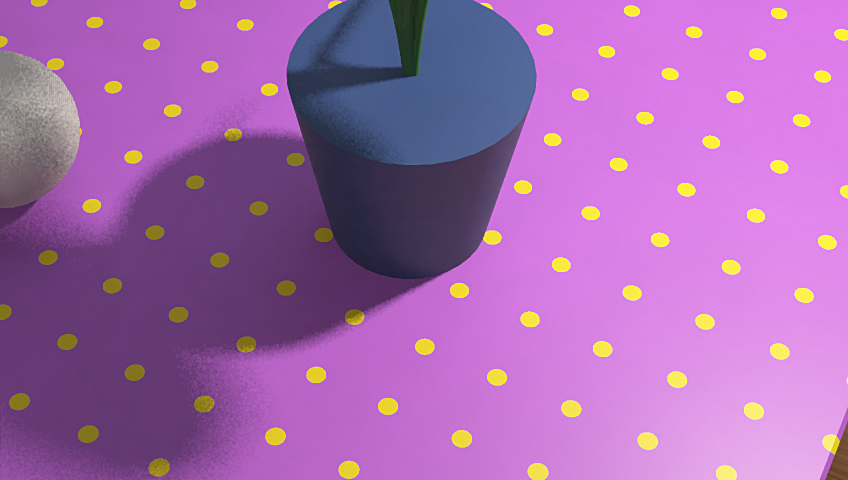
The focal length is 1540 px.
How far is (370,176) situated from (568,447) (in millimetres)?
130

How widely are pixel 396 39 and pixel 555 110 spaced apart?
4.89 inches

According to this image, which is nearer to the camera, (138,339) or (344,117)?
(344,117)

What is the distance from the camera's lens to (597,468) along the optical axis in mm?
594

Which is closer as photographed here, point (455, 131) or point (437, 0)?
point (455, 131)

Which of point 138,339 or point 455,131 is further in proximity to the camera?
point 138,339

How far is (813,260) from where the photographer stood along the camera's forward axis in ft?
2.170

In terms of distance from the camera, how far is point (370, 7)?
62.7 centimetres

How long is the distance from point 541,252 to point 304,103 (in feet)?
0.432

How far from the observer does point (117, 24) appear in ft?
2.444

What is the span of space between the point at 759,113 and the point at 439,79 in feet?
0.618

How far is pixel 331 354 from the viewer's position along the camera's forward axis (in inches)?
24.62

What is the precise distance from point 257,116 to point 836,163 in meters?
0.264

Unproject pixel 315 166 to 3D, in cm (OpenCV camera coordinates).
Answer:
(-4.3, -2.9, 61.4)

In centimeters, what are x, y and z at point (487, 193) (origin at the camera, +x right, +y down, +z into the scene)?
(2.5, -1.9, 61.6)

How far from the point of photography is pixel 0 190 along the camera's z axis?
635 mm

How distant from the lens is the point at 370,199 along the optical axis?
23.61 inches

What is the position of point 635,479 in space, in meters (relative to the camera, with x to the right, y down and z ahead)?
(0.081, 0.092, 0.592)

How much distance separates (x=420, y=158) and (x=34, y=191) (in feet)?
0.577

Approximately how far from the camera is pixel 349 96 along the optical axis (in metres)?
0.595

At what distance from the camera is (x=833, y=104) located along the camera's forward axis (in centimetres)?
72.1
